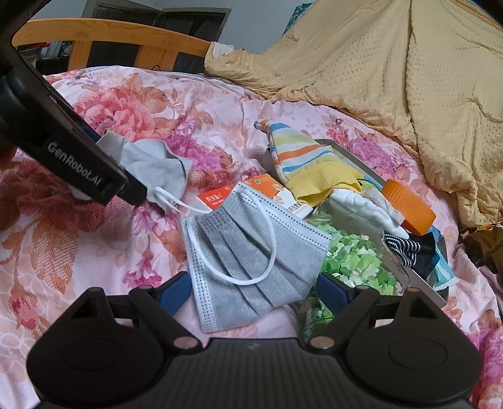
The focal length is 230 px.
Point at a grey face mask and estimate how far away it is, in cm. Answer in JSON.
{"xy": [254, 257], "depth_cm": 15.0}
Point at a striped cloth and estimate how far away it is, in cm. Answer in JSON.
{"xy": [308, 168], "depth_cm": 28.1}
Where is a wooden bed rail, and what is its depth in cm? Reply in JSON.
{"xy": [161, 46], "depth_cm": 45.5}
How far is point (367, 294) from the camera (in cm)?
8.6
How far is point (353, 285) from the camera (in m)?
0.179
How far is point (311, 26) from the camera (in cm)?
77.8
